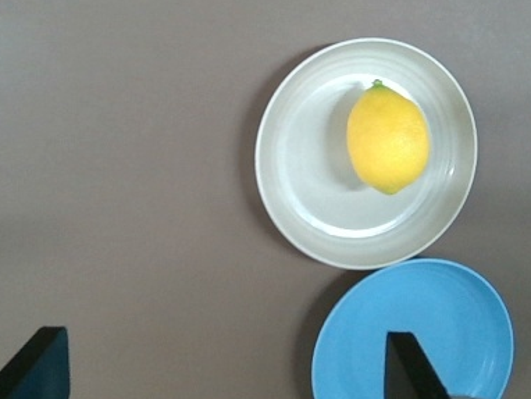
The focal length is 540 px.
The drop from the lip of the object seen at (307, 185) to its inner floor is 0.6 inches.
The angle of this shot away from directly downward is 16°.
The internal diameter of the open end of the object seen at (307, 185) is 7.4 inches.
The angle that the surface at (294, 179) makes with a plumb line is 82°.
